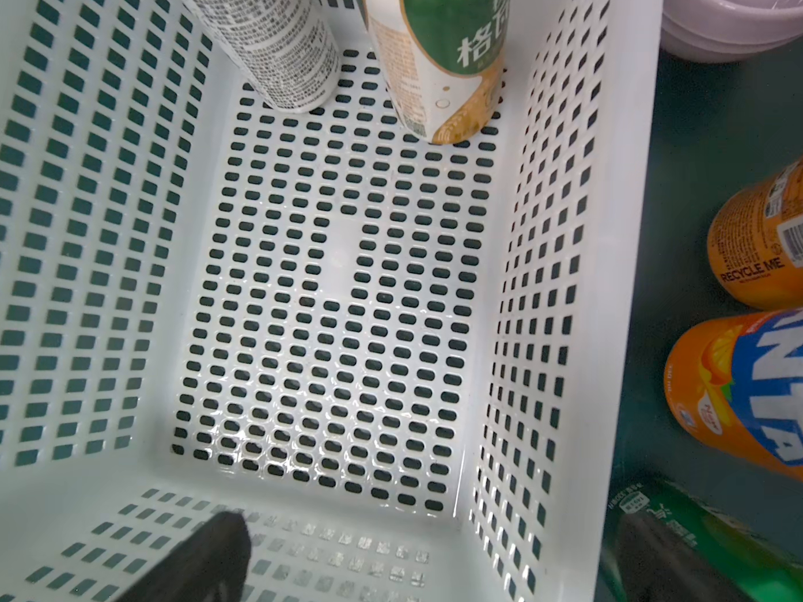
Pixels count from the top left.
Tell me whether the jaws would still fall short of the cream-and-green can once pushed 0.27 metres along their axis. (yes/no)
no
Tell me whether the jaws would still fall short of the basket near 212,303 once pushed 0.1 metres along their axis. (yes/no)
yes
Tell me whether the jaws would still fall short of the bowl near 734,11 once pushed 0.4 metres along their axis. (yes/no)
no
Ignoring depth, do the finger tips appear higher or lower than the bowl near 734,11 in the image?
lower
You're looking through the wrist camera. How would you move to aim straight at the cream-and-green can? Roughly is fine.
right 0.00 metres / up 0.12 metres
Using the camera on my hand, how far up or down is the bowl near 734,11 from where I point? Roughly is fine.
up 0.13 metres
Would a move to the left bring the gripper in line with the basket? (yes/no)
yes
